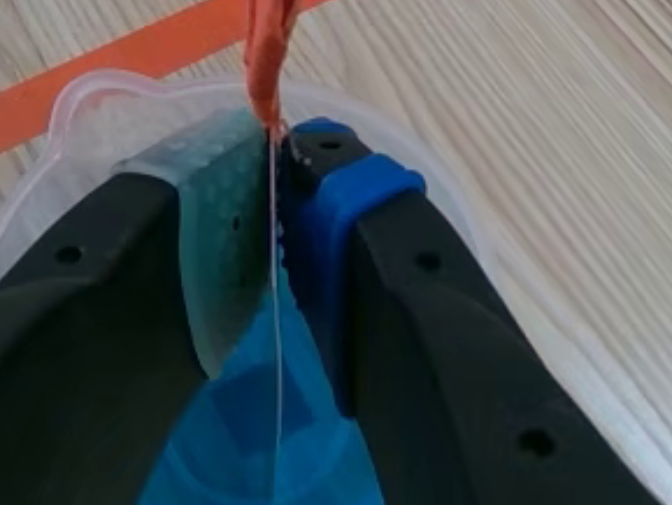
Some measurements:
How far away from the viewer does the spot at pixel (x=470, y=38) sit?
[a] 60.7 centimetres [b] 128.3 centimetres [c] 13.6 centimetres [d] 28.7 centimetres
[d]
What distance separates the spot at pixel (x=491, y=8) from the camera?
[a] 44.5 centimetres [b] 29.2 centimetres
[b]
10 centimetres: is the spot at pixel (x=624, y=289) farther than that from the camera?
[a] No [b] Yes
[b]
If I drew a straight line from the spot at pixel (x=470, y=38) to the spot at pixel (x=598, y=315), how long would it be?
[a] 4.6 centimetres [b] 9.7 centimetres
[b]
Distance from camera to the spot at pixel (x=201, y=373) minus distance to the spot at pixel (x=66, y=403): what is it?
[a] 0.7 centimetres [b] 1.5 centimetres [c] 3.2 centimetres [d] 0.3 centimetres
[c]
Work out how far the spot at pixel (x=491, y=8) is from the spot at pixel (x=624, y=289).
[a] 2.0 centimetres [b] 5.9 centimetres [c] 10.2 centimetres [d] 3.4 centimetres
[c]
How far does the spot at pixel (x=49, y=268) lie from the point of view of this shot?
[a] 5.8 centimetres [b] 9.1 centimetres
[b]
